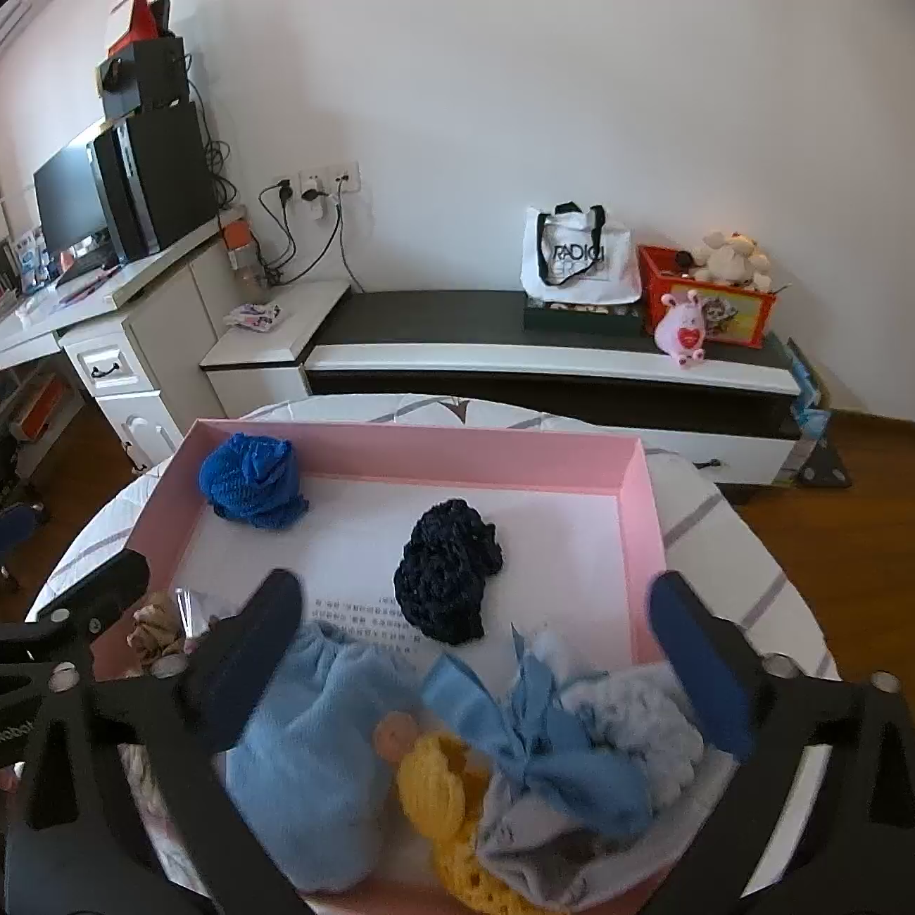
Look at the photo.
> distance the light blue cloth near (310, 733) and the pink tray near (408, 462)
17.5 centimetres.
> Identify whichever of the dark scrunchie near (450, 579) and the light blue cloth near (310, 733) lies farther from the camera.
The dark scrunchie.
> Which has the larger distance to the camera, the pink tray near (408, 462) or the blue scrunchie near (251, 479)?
The pink tray.
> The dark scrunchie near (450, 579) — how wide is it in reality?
4.7 centimetres.
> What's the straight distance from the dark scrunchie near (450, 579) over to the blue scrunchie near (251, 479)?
12.7 centimetres.
